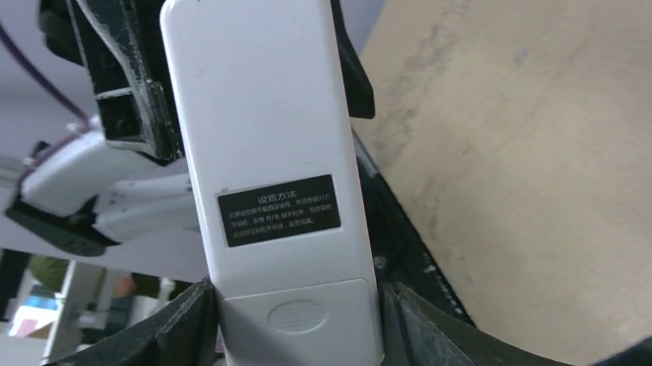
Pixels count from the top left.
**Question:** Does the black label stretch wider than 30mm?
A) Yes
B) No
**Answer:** B

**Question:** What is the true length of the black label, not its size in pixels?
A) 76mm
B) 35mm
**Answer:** B

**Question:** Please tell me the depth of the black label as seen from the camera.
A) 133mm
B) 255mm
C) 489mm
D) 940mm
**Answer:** A

